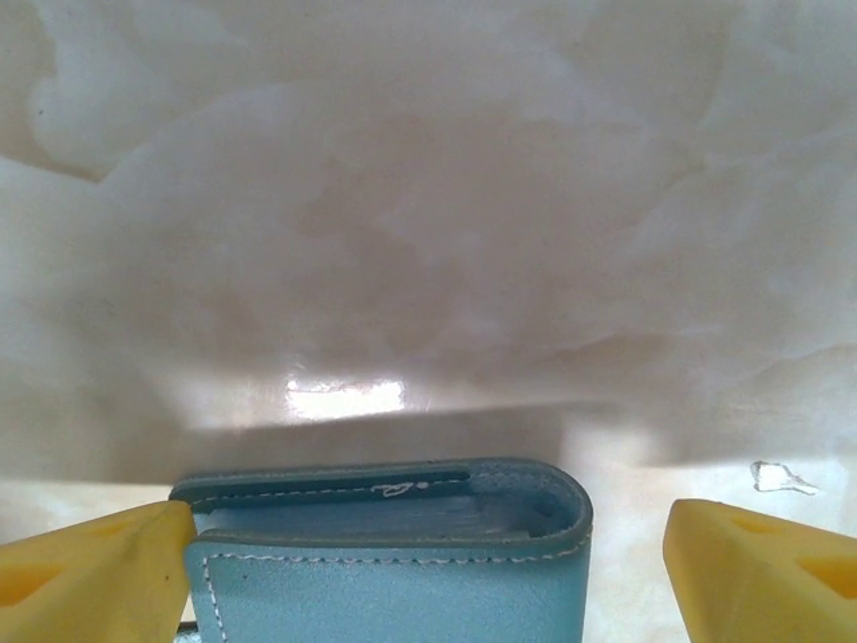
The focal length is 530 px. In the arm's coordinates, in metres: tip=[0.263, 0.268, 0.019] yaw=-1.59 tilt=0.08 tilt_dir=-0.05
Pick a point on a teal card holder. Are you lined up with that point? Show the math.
Teal card holder: pixel (390, 569)
Where the gripper would land: (432, 526)
Gap right in the image ≈ -0.007 m
Gap up in the image ≈ -0.002 m
Image right, in the arm's axes = (cos(yaw), sin(yaw)) = (cos(-1.59), sin(-1.59)) = (-0.019, -1.000)
Image up, in the arm's axes = (-sin(yaw), cos(yaw)) = (1.000, -0.019)
Move = gap right × image right + gap up × image up = -0.007 × (-0.019, -1.000) + (-0.002) × (1.000, -0.019) = (-0.002, 0.007) m
Target = tip + move = (0.263, 0.268) + (-0.002, 0.007) = (0.261, 0.275) m
Length of the move = √((-0.002)² + 0.007²) = 0.007 m
Lined up (within 0.02 m)? 0.007 < 0.02, so yes
